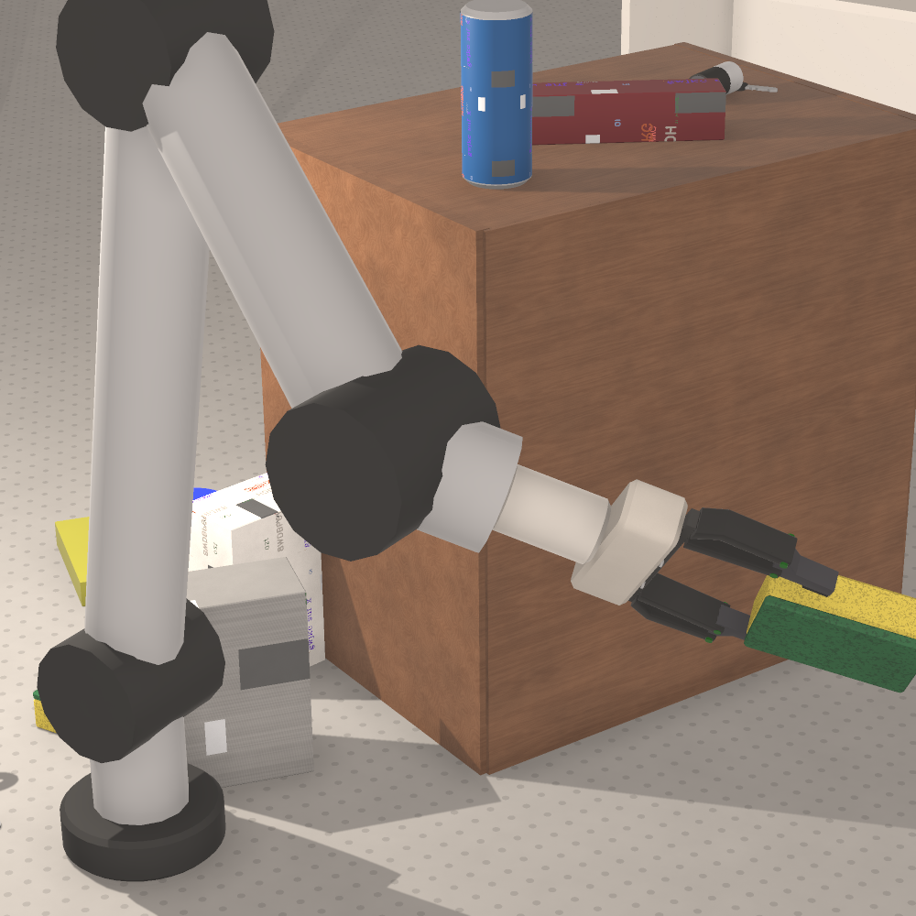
* **the box seen at (x=256, y=675) camera depth:** 6 feet
* **distance from camera to the can seen at (x=496, y=92):** 6 feet
* **the sponge seen at (x=838, y=629) distance from lens:** 4 feet
